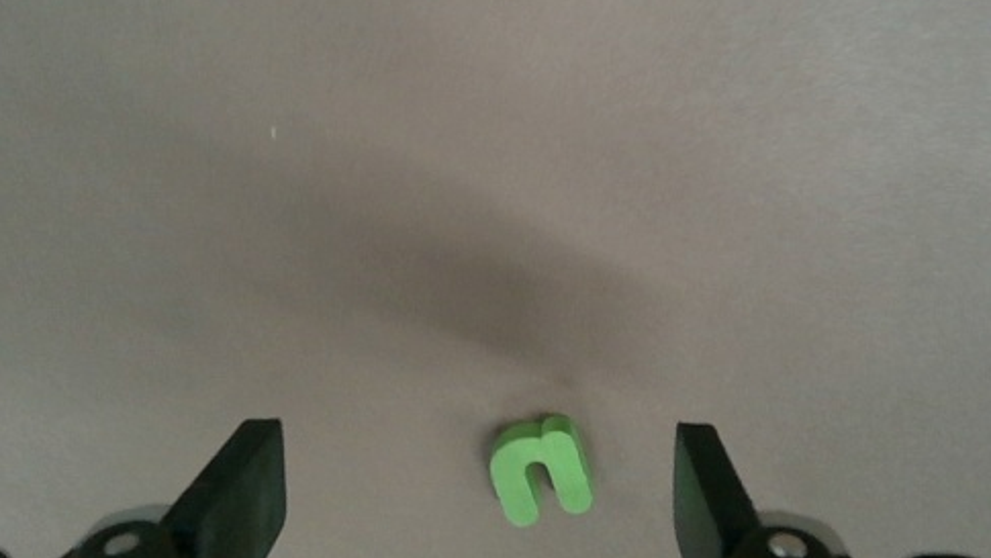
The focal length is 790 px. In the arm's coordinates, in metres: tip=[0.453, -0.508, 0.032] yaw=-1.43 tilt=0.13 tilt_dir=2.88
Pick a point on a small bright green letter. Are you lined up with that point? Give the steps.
Small bright green letter: pixel (550, 440)
Going straight down, the gripper lands at: (494, 395)
Error right in the picture ≈ 0.014 m
Error up in the picture ≈ -0.009 m
Picture right, in the arm's axes = (cos(yaw), sin(yaw)) = (cos(-1.43), sin(-1.43)) = (0.140, -0.990)
Picture up, in the arm's axes = (-sin(yaw), cos(yaw)) = (0.990, 0.140)
Move = error right · picture right + error up · picture up = 0.014 · (0.140, -0.990) + (-0.009) · (0.990, 0.140) = (-0.007, -0.015) m
Target = tip + move = (0.453, -0.508) + (-0.007, -0.015) = (0.446, -0.523) m
Length of the move = √((-0.007)² + (-0.015)²) = 0.017 m
Lined up (within 0.02 m)? 0.017 < 0.02, so yes
